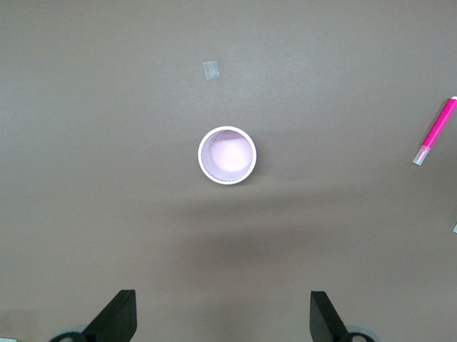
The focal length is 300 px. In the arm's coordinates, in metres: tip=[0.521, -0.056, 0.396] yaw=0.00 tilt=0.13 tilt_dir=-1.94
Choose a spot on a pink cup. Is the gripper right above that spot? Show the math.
Pink cup: pixel (228, 155)
Spot straight below the gripper: (247, 174)
Offset right in the image ~ -0.034 m
Offset up in the image ~ 0.039 m
Image right, in the arm's axes = (cos(yaw), sin(yaw)) = (cos(0.00), sin(0.00)) = (1.000, 0.000)
Image up, in the arm's axes = (-sin(yaw), cos(yaw)) = (0.000, 1.000)
Move = offset right * image right + offset up * image up = -0.034 * (1.000, 0.000) + 0.039 * (0.000, 1.000) = (-0.034, 0.039) m
Goal = tip + move = (0.521, -0.056) + (-0.034, 0.039) = (0.487, -0.017) m
Distance to move = sqrt((-0.034)**2 + 0.039**2) = 0.052 m
Lined up (within 0.02 m)? 0.052 >= 0.02, so no
